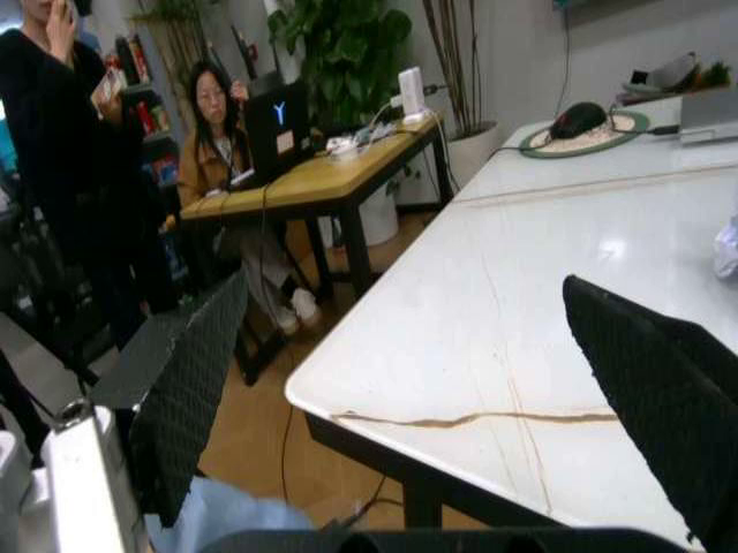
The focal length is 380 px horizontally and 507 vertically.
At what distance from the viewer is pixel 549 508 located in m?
0.213

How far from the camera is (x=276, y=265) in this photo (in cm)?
180.6

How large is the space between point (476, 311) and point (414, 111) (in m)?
1.318

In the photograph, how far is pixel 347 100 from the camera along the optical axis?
96.62 inches

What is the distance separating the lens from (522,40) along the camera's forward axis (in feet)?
7.368

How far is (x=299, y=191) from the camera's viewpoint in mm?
1219

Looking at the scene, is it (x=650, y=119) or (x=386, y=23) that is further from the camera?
(x=386, y=23)

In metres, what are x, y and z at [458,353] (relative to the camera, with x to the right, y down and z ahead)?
(0.083, 0.053, 0.338)

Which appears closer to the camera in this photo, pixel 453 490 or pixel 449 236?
pixel 453 490

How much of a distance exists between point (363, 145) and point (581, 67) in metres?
1.483

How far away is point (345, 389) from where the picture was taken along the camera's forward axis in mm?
346

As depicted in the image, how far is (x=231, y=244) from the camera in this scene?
182.4 centimetres

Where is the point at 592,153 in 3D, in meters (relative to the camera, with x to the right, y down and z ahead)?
(0.373, -0.150, 0.615)

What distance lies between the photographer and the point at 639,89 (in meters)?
1.759

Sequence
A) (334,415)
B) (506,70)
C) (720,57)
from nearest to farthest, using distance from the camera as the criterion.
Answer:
(334,415) < (720,57) < (506,70)

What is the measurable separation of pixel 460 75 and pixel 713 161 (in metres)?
2.059

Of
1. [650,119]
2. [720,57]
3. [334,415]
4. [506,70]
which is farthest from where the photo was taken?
[506,70]

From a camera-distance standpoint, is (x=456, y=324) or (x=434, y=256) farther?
(x=434, y=256)

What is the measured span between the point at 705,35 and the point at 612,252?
2.158 meters

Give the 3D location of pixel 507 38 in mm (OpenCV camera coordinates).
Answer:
(866, -1089, 2287)

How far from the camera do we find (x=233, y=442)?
1603 millimetres

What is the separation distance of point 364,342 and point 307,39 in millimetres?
2460

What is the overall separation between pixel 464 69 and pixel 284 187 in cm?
161.8
